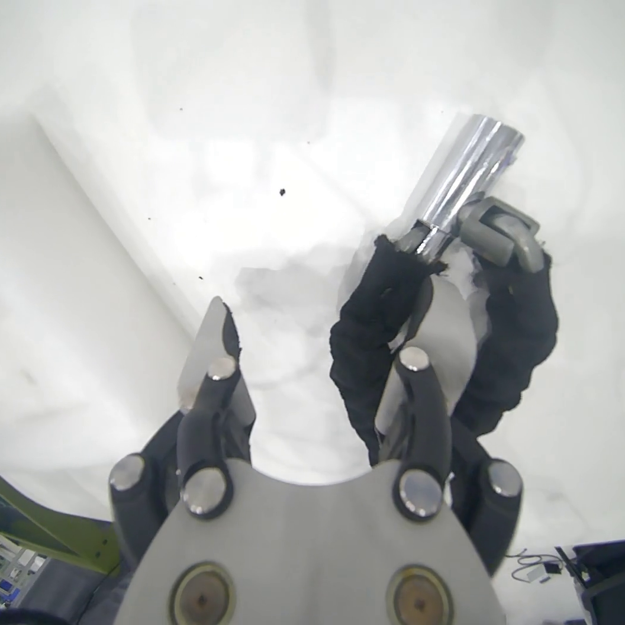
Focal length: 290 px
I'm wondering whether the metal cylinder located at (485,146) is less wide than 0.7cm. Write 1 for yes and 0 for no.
0
